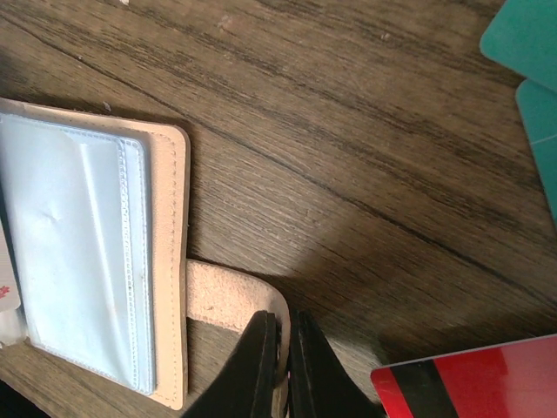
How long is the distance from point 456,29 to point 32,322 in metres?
0.171

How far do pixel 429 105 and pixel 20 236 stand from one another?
136 mm

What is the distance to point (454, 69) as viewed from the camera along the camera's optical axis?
68 millimetres

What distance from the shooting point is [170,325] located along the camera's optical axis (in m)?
0.113

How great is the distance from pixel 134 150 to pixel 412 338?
0.091m

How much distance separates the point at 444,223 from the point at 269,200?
4.3cm

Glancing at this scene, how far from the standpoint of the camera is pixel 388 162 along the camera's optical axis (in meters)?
0.078

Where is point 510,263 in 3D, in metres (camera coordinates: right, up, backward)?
(0.053, -0.012, -0.076)

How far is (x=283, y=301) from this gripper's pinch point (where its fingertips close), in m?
0.008

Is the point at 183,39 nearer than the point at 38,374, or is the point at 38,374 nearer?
the point at 183,39

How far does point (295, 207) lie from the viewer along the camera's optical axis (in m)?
0.090

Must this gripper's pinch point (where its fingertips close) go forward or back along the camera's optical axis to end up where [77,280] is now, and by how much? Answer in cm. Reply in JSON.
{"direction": "forward", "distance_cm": 2.2}

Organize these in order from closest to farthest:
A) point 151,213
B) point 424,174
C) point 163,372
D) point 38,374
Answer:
point 424,174 → point 151,213 → point 163,372 → point 38,374

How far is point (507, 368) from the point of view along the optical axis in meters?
0.079

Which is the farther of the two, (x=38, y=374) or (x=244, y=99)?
(x=38, y=374)

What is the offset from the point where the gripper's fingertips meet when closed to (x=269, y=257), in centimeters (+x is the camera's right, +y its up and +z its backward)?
(-0.4, 2.1, -0.2)

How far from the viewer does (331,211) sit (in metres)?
0.087

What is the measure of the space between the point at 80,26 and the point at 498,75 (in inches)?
4.22

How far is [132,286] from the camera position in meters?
0.110

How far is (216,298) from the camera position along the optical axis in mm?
107

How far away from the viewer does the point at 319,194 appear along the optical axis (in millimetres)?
86

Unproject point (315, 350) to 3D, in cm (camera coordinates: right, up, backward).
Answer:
(0.8, -2.9, -7.0)

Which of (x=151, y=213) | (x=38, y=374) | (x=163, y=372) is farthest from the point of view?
(x=38, y=374)

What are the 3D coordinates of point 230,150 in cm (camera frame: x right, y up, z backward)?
(-1.3, 1.6, -9.1)

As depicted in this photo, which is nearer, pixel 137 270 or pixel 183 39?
pixel 183 39

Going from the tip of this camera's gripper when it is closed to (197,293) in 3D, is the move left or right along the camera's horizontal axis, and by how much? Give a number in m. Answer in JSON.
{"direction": "left", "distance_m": 0.027}
